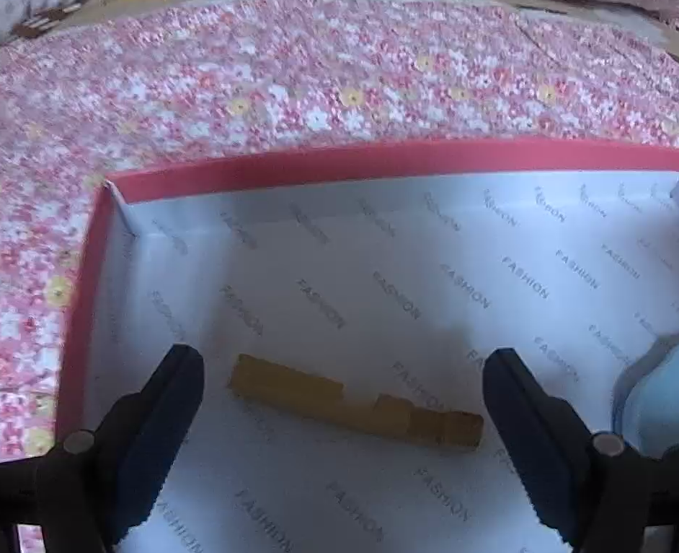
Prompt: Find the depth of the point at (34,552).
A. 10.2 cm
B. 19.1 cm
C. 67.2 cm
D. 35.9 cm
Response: A

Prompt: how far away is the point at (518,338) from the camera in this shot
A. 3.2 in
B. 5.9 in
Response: B

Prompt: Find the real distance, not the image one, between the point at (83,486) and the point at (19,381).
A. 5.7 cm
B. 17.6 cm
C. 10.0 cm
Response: C

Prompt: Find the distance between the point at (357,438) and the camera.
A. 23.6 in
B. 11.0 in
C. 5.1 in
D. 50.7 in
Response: C

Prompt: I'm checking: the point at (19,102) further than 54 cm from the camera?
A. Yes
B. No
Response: B

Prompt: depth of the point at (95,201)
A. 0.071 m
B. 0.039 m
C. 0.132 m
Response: C

